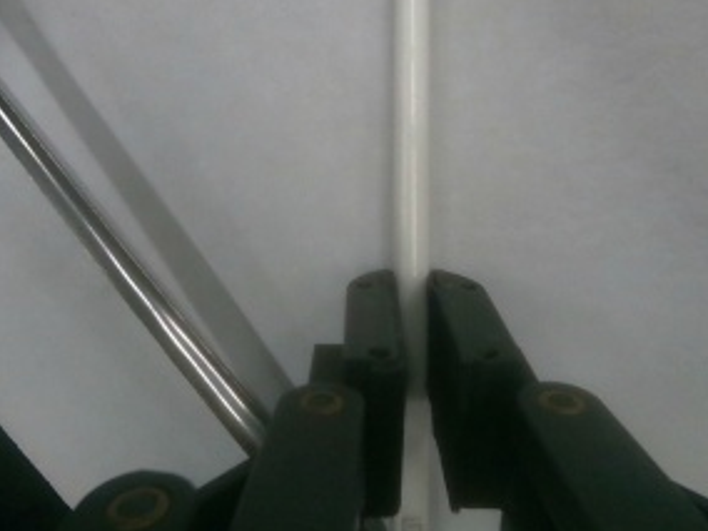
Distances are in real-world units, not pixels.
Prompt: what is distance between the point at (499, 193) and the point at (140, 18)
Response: 76 millimeters

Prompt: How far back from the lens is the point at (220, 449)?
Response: 116 millimeters

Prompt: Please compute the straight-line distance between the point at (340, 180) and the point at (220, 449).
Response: 63 millimeters

